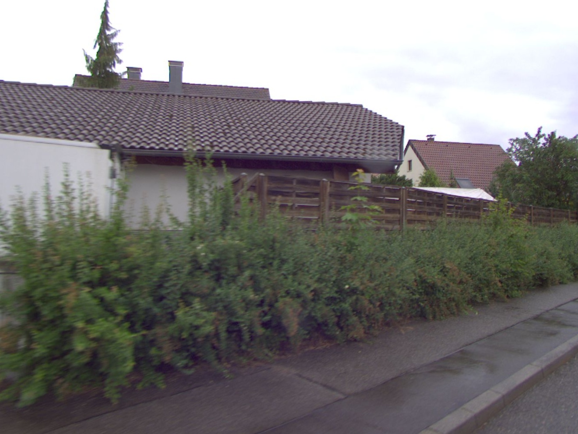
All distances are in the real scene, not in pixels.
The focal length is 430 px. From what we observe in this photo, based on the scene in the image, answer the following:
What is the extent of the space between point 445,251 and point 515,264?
6.84ft

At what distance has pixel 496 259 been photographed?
7633 millimetres

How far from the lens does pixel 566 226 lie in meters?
12.7

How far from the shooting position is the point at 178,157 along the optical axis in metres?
7.47

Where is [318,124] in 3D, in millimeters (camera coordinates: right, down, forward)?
(648, -1981, 9706)

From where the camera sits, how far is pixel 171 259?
12.9 ft

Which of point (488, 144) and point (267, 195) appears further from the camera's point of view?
point (488, 144)

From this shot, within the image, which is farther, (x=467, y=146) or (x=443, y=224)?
(x=467, y=146)

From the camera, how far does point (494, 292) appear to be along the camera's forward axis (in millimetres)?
7978

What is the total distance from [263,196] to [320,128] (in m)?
4.02

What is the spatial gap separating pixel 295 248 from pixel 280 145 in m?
3.15

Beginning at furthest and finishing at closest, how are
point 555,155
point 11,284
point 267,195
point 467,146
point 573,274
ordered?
point 467,146 → point 555,155 → point 573,274 → point 267,195 → point 11,284

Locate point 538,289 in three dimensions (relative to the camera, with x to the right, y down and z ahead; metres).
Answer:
(4.97, 1.40, 9.07)

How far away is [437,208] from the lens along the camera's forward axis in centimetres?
863

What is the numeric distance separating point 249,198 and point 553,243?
26.6 ft

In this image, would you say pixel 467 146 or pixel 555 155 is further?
pixel 467 146

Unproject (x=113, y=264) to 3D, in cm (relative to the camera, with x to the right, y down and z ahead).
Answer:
(-145, 37, 349)

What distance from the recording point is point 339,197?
6546 millimetres

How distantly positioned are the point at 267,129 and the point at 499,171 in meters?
14.5

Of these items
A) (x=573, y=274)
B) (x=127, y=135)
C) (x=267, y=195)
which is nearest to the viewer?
(x=267, y=195)

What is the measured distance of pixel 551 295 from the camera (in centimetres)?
837

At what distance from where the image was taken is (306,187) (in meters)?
6.15

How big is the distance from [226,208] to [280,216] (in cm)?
72
